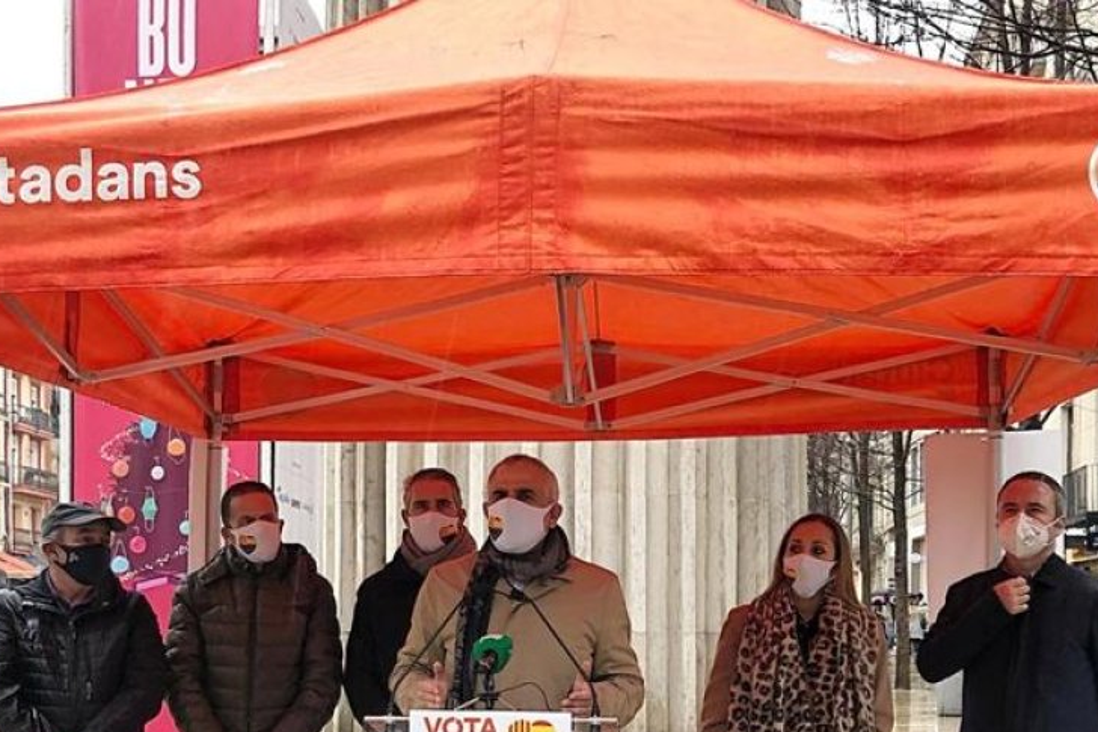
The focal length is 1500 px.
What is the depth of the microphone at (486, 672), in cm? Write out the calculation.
Edge pixels: (497, 634), (477, 708)
True span across the view: about 20.8 cm
Span in the image = sqrt((497 - 477)^2 + (708 - 634)^2) = 77 px
Depth = focal length * true span / span in the image = 1500 * 20.8 / 77 = 405.2 cm
